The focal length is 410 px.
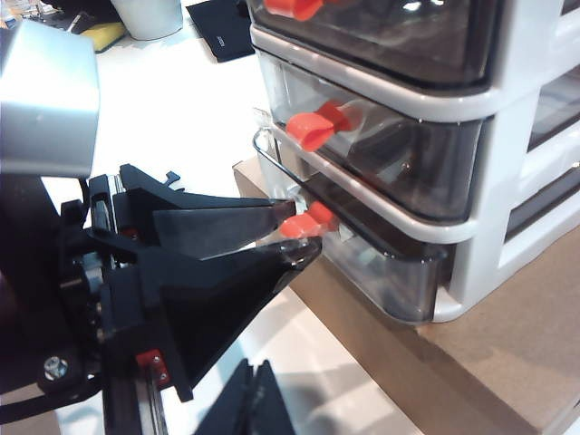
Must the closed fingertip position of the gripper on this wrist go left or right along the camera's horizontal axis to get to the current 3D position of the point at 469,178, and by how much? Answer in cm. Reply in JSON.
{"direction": "right", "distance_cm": 6.5}

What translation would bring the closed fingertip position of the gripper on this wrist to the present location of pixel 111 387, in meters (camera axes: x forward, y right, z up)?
(0.028, -0.046, -0.014)

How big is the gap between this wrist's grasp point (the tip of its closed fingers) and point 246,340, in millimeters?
205

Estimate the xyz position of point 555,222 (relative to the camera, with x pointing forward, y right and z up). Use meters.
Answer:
(0.195, 0.123, -0.003)

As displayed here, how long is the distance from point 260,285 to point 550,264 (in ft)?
0.45

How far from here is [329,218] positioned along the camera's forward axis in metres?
0.19

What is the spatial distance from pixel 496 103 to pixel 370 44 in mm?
44

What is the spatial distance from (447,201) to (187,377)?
0.11m

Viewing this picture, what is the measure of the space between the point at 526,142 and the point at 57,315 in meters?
0.16

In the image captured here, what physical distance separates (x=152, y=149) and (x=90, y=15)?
23.83 inches

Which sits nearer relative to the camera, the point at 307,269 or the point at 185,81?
the point at 307,269

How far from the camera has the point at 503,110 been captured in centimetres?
11.8

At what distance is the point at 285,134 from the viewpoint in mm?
205

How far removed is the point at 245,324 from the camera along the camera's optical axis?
0.554 feet

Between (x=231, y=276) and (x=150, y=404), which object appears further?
(x=231, y=276)

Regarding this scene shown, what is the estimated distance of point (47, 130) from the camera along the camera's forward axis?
0.10 m

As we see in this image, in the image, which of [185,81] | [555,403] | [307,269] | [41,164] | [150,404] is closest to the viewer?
[41,164]

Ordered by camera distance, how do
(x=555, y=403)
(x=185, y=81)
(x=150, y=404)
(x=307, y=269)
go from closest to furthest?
(x=150, y=404) → (x=555, y=403) → (x=307, y=269) → (x=185, y=81)

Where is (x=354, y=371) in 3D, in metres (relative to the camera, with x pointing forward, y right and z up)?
(0.264, 0.038, -0.099)

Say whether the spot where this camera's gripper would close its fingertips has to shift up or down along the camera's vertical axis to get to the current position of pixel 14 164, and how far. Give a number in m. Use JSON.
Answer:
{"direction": "up", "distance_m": 0.049}

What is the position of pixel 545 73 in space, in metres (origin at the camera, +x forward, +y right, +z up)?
(0.119, 0.072, 0.041)

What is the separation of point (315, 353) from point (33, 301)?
185mm

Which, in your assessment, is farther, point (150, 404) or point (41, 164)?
point (150, 404)

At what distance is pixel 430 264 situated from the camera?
0.16m

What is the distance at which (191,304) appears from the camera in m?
0.15

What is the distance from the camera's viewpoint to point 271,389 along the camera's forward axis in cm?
8.5

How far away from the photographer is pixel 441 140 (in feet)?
0.41
